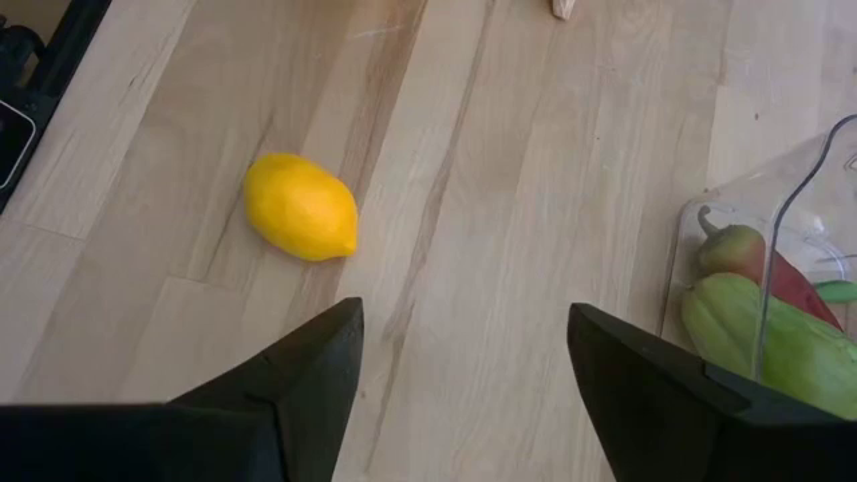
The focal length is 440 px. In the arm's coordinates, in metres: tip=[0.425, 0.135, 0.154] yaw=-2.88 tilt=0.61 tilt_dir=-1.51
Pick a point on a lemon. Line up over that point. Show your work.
Lemon: pixel (301, 208)
Going straight down, the gripper lands at: (412, 334)
Error right in the picture ~ -0.063 m
Error up in the picture ~ 0.060 m
Picture right, in the arm's axes = (cos(yaw), sin(yaw)) = (cos(-2.88), sin(-2.88)) = (-0.966, -0.259)
Picture up, in the arm's axes = (-sin(yaw), cos(yaw)) = (0.259, -0.966)
Move = error right * picture right + error up * picture up = -0.063 * (-0.966, -0.259) + 0.060 * (0.259, -0.966) = (0.076, -0.042) m
New position = tip + move = (0.425, 0.135) + (0.076, -0.042) = (0.501, 0.093) m
Distance to move = sqrt(0.076**2 + (-0.042)**2) = 0.087 m
Lined up to begin with (within 0.02 m)? 0.087 >= 0.02, so no
